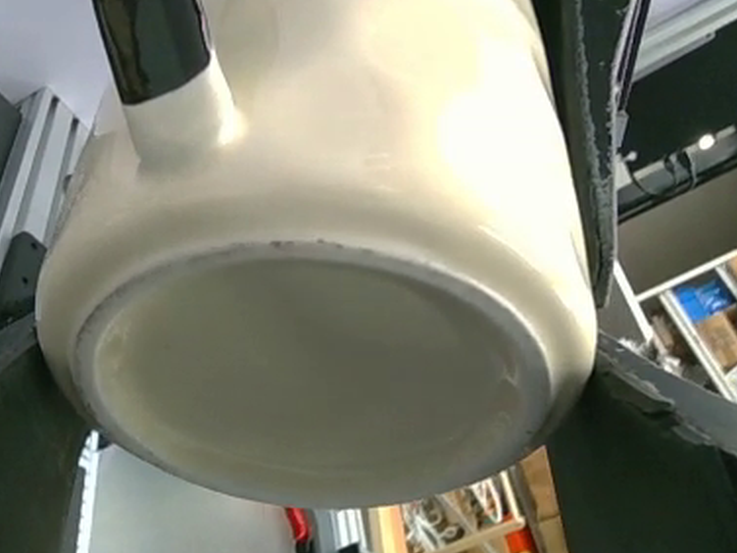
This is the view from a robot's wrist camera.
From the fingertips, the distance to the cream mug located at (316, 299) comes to 5.5 centimetres.
